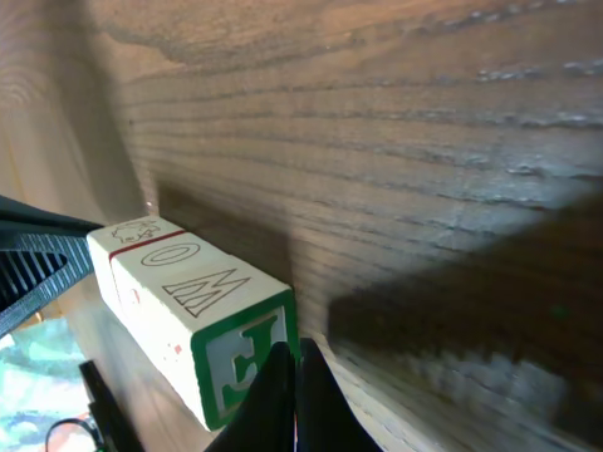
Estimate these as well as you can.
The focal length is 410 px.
Question: How far does the spot at pixel 369,151 lie from the point of view of this shot? A rough figure will do. Reply in plain English.
Answer: 7 cm, roughly.

Question: Ranking the spot at pixel 68,141 and the spot at pixel 91,50 by distance from the camera, which comes out farther? Reply in plain English.
Answer: My answer is the spot at pixel 68,141.

Question: Now find how far the spot at pixel 91,50 is from the spot at pixel 498,392. A rough figure will do. Reply in plain English.
Answer: Somewhere around 21 cm.

Question: In terms of depth, which comes first from the camera: the spot at pixel 347,389 or the spot at pixel 422,317? Reply in plain English.
Answer: the spot at pixel 422,317

Question: Measured from the camera, is the spot at pixel 498,392 farther than the spot at pixel 295,151?
Answer: nope

